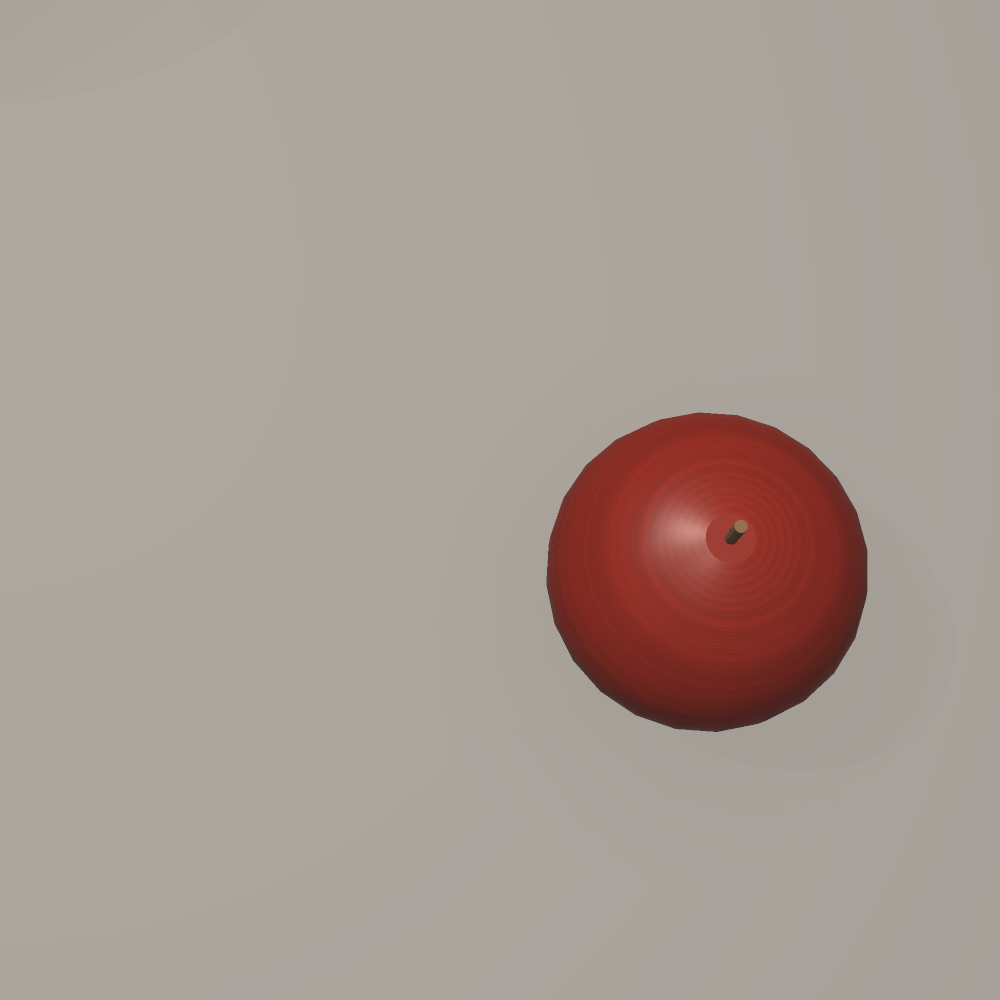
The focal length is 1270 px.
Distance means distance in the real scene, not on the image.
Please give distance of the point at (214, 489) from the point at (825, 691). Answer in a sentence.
Going straight from the point at (214, 489) to the point at (825, 691) covers 157 millimetres.
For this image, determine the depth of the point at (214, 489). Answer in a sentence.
In this image, the depth of the point at (214, 489) is roughly 316 millimetres.
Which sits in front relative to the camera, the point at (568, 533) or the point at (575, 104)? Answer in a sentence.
When the point at (568, 533) and the point at (575, 104) are compared by distance to the camera, the closer is the point at (568, 533).
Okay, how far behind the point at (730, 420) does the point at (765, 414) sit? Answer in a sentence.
The range offset of the point at (765, 414) beyond the point at (730, 420) is 54 millimetres.
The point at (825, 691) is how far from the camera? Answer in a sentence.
The depth of the point at (825, 691) is 305 millimetres.
